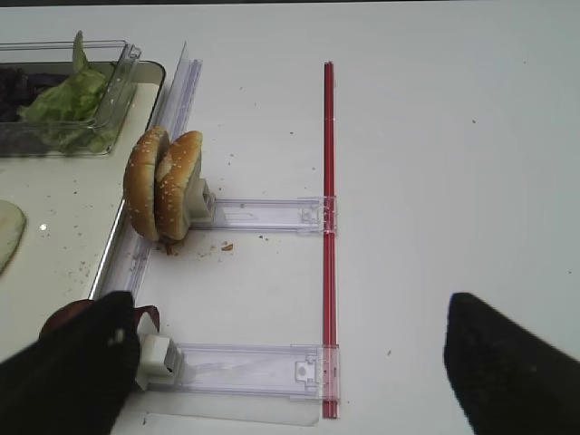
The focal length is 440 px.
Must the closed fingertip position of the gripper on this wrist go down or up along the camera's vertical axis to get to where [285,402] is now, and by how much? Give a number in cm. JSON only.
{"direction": "down", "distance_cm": 10.8}

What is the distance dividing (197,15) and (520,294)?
0.53 metres

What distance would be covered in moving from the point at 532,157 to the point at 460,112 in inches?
3.43

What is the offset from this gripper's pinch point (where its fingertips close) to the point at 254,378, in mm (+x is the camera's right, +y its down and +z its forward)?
(-28, 95, 206)

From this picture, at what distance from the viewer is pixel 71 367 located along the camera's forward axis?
0.285ft

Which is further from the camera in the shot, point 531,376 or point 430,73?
point 430,73

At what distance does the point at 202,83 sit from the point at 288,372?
351mm

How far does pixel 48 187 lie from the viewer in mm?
440

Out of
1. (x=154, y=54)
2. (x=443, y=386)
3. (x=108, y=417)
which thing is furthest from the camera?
(x=154, y=54)

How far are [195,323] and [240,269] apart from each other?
0.06 m

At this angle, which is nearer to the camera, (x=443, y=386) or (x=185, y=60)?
(x=443, y=386)

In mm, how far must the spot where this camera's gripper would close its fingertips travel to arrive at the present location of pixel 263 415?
223

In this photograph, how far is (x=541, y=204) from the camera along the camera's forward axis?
409mm

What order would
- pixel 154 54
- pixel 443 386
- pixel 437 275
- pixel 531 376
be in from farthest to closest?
1. pixel 154 54
2. pixel 437 275
3. pixel 443 386
4. pixel 531 376

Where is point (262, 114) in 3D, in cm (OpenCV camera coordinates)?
(-3.4, -10.0, 49.5)

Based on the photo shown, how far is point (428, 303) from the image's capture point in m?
0.35

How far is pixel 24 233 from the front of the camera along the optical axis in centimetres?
40.7

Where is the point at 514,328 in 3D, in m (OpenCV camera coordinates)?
(0.048, 0.027, 0.096)

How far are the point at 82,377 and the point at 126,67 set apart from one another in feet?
1.52

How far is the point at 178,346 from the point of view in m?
0.34

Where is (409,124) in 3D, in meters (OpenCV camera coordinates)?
(0.126, -0.085, 0.477)

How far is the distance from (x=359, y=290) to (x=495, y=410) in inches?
10.69

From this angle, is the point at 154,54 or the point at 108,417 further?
the point at 154,54

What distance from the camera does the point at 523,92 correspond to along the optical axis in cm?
50.1

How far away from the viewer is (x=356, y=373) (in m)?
0.33

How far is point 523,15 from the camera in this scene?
59.3 centimetres

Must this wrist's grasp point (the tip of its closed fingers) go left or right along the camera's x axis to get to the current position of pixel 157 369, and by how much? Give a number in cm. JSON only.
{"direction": "left", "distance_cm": 9.0}
